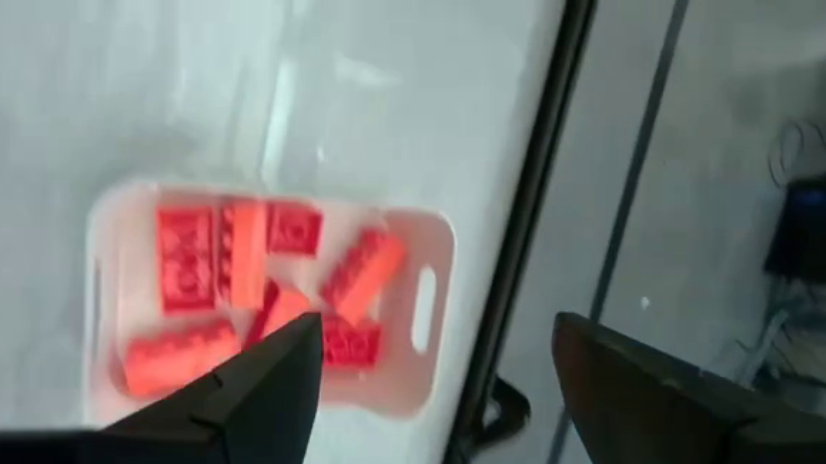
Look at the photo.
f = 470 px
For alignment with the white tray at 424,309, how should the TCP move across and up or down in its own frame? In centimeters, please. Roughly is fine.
You'd move 2 cm right and 9 cm down.
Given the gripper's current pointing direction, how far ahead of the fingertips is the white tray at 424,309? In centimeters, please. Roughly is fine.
20 cm ahead.
